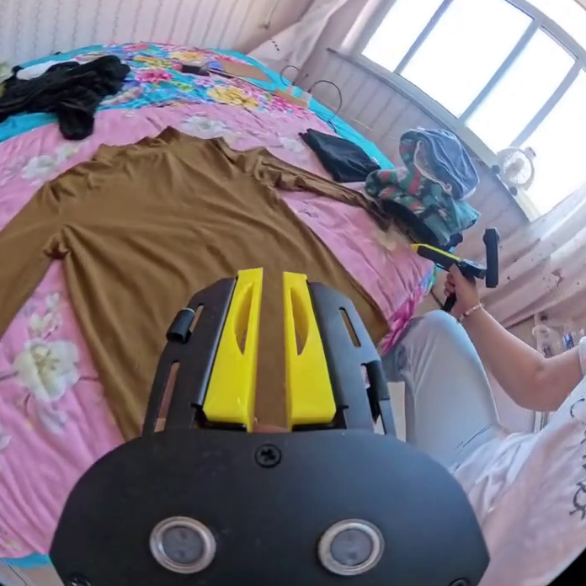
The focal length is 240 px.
The range from the camera to the spot at pixel (125, 115) is 16.7 inches.
From the camera's viewpoint, the closer of the spot at pixel (72, 219) and the spot at pixel (242, 130) is the spot at pixel (72, 219).
Seen from the camera, the spot at pixel (316, 363) lies at a depth of 3.1 inches.
The range from the camera to the spot at pixel (339, 394) is 2.7 inches.
The camera's distance to the spot at pixel (457, 219) comes out to 22.4 inches.
The spot at pixel (195, 195) appears at a camera distance of 16.2 inches.
